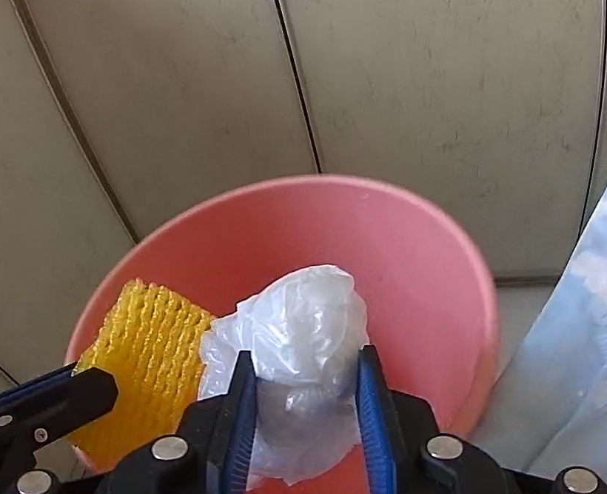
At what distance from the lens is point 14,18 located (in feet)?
1.656

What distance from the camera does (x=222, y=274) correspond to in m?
0.317

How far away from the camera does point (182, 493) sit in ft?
0.232

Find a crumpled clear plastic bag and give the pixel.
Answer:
(298,334)

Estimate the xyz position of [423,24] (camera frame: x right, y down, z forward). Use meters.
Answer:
(0.137, -0.256, 0.468)

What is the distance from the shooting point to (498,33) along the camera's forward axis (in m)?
0.453

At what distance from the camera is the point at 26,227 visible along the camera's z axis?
1.872ft

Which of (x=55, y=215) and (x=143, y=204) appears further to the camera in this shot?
(x=143, y=204)

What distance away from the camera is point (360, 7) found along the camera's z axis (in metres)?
0.469

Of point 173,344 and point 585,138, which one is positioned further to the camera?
point 585,138

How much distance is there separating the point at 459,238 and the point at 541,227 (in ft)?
1.651

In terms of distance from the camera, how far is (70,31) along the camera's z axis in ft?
1.769

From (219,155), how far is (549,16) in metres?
0.488

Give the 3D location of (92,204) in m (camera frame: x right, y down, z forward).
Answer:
(-0.356, -0.072, 0.708)

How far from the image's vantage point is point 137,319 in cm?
17.6

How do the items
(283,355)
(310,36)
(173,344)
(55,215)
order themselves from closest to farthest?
(283,355), (173,344), (310,36), (55,215)

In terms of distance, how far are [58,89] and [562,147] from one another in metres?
0.742

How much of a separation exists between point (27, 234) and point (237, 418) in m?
0.616
